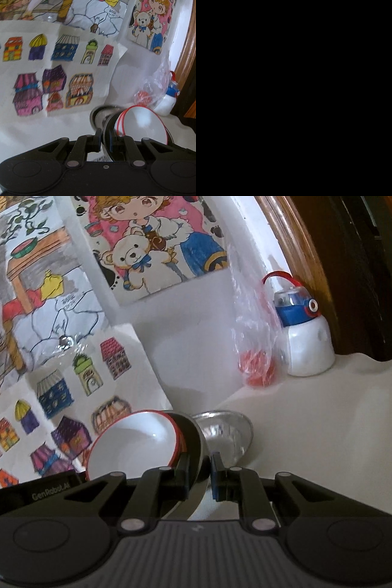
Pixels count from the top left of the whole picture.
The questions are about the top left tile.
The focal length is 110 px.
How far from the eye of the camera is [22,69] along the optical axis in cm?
19.1

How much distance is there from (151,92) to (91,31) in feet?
1.02

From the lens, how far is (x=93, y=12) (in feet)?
0.67

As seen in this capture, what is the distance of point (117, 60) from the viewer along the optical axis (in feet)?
1.05

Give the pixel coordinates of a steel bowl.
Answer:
(106, 125)

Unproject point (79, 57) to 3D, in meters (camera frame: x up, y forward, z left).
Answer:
(0.097, 0.255, 0.044)

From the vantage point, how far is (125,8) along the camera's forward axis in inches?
9.09

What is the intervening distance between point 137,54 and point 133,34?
0.08m

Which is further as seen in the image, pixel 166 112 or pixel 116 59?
pixel 166 112

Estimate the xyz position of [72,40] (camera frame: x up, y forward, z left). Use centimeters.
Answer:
(12.7, 22.1, 5.8)

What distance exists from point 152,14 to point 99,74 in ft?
0.97

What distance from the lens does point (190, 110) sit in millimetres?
668

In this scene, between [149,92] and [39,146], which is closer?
[39,146]

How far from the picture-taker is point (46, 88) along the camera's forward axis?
0.806ft

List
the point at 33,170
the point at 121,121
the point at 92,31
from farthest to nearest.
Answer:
the point at 92,31 → the point at 121,121 → the point at 33,170

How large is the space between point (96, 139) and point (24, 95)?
0.693 ft

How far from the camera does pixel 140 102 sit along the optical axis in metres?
0.42

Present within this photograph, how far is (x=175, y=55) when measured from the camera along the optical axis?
0.44m
